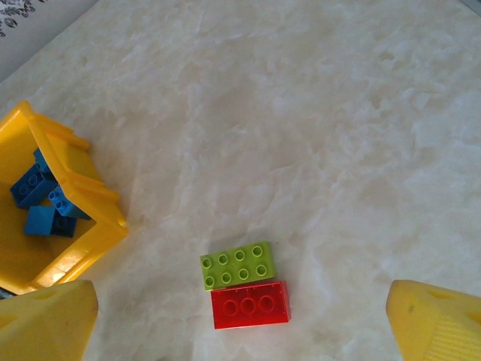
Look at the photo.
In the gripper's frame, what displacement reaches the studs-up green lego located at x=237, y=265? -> Left by 0.3 centimeters, down by 10.4 centimeters, forward by 13.3 centimeters.
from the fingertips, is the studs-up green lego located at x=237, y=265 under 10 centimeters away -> No.
